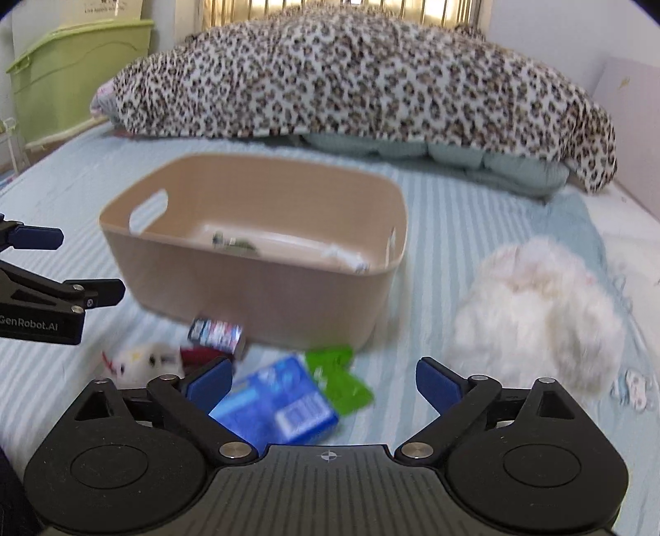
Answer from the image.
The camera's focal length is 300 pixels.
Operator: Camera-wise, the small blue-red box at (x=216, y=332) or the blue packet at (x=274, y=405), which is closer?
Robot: It's the blue packet.
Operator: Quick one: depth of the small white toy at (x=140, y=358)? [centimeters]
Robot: Approximately 20.9 centimetres.
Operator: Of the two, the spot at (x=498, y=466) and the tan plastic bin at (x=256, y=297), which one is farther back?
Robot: It would be the tan plastic bin at (x=256, y=297).
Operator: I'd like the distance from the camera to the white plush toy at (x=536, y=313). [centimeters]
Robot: I'd say 21.5 centimetres.
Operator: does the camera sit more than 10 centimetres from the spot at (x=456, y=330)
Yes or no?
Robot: yes
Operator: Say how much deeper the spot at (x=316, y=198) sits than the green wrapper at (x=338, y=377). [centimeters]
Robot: I'd say 12.8 centimetres.
